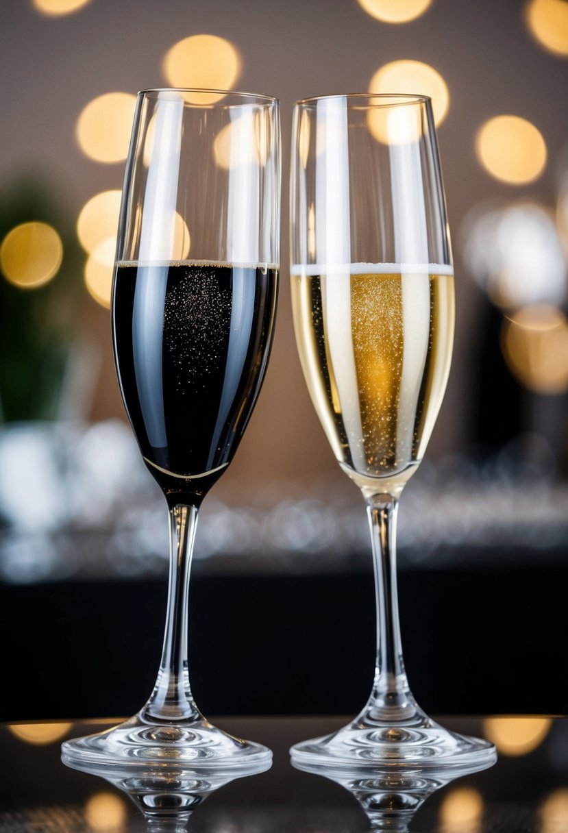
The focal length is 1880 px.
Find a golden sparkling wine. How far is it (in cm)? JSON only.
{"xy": [375, 359], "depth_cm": 65.1}
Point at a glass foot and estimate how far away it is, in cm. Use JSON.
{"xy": [163, 747], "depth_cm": 59.8}
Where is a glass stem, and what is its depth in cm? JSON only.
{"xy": [176, 627], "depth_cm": 61.3}
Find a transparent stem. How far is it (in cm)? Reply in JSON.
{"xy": [386, 618], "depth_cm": 63.7}
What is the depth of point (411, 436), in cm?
66.5
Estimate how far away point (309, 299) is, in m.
0.656
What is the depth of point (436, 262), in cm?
65.2
